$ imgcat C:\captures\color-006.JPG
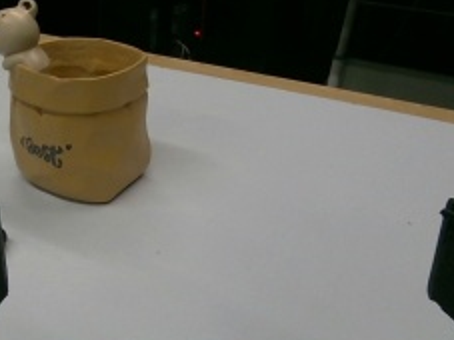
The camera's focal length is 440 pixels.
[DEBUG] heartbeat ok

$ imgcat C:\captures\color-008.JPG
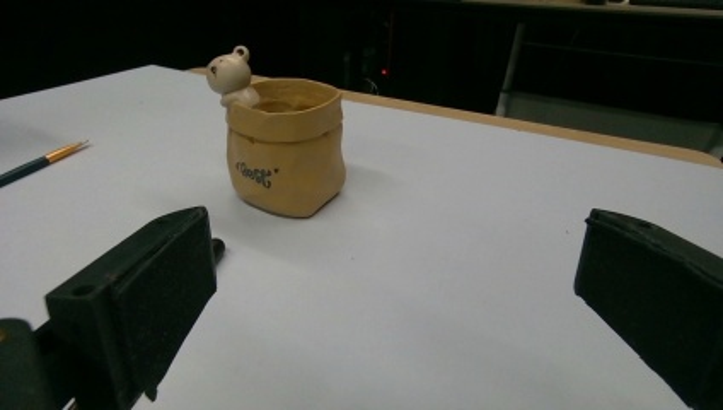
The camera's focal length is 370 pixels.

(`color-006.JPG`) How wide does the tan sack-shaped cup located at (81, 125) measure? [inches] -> Just about 3.0 in.
